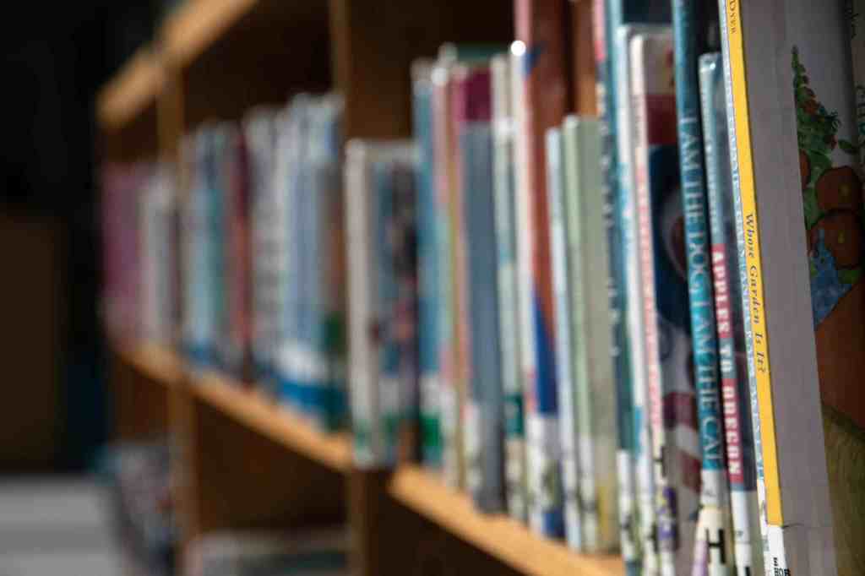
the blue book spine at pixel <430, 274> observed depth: 1158 mm
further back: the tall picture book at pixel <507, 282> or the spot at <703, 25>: the tall picture book at pixel <507, 282>
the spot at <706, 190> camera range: 831 mm
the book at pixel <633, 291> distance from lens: 881 mm
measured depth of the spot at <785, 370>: 767 mm
